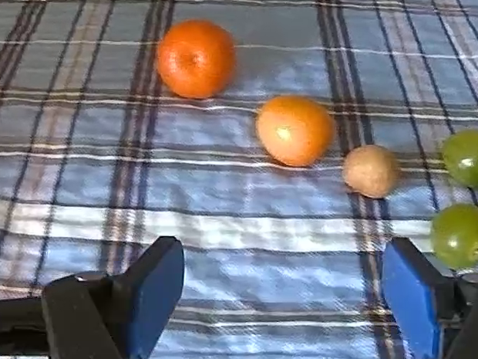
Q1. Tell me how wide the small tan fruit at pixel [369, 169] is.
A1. 2.5 centimeters

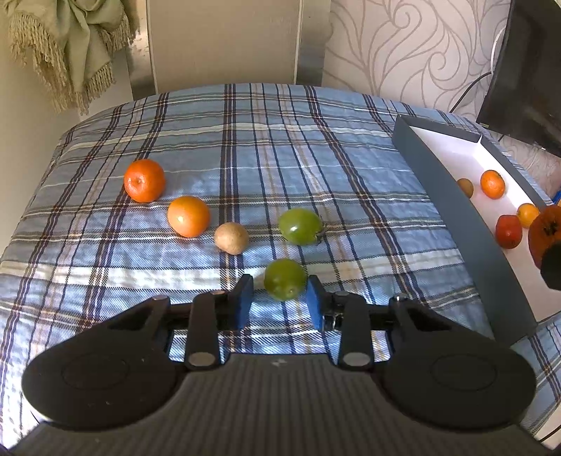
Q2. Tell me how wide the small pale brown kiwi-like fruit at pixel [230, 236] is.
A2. 2.4 centimeters

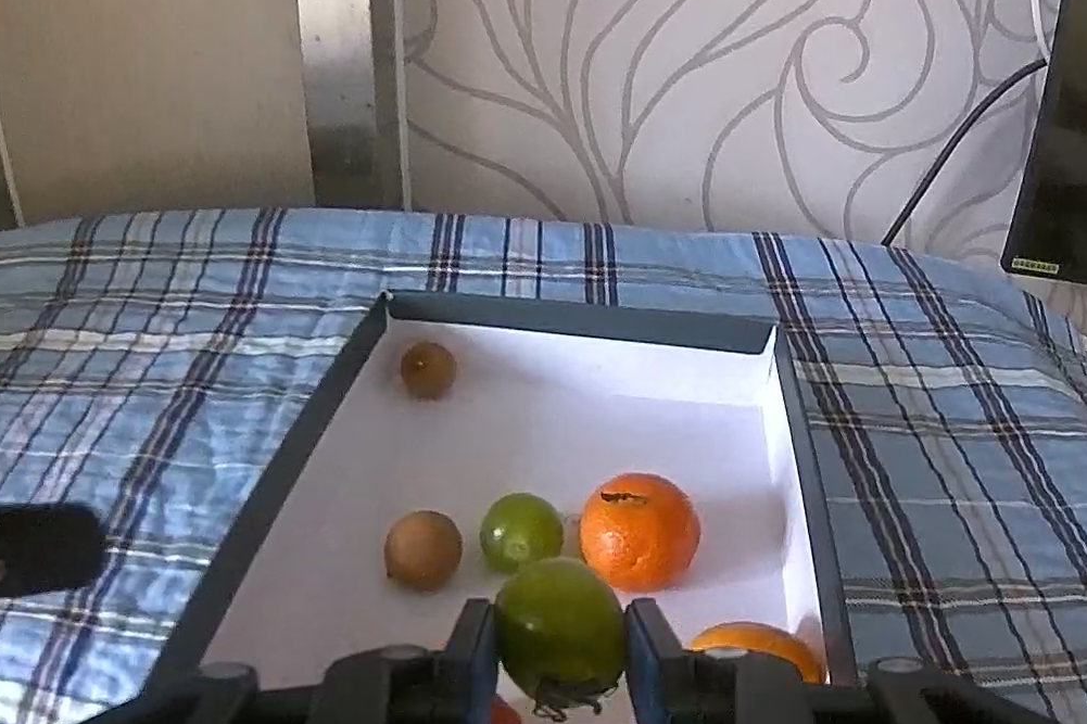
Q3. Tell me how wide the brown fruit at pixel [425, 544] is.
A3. 2.4 centimeters

